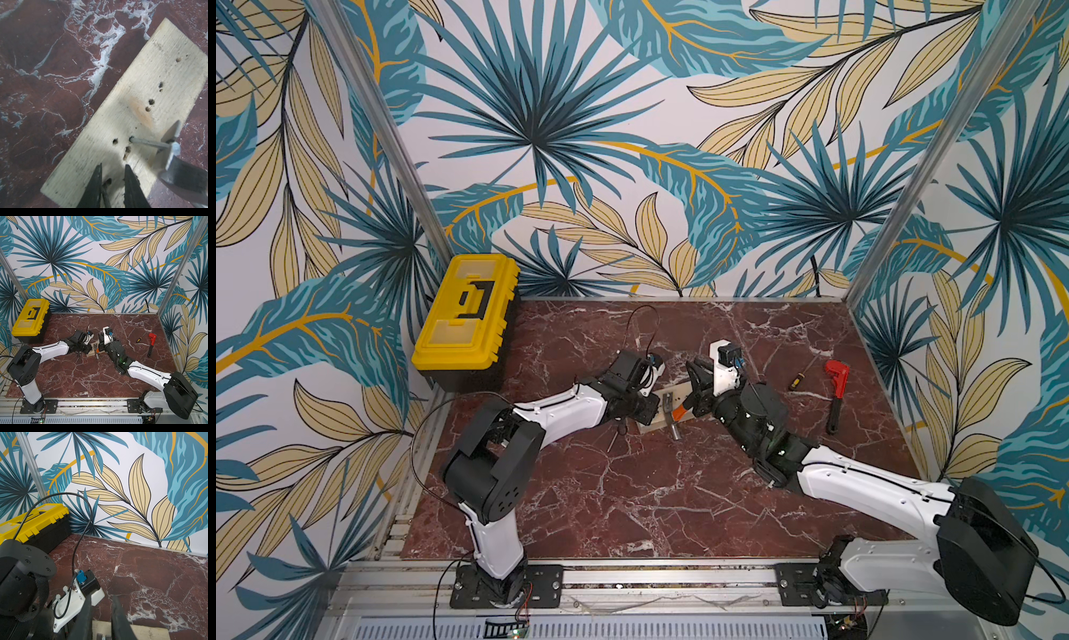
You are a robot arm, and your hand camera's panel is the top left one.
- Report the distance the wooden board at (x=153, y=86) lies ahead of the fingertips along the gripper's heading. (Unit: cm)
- 5.2 cm along the approach axis.
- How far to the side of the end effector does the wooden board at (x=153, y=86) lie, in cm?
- 4.2 cm right or so.
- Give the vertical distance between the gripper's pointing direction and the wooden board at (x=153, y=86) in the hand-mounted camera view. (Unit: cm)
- 4.8 cm up in the wrist view.
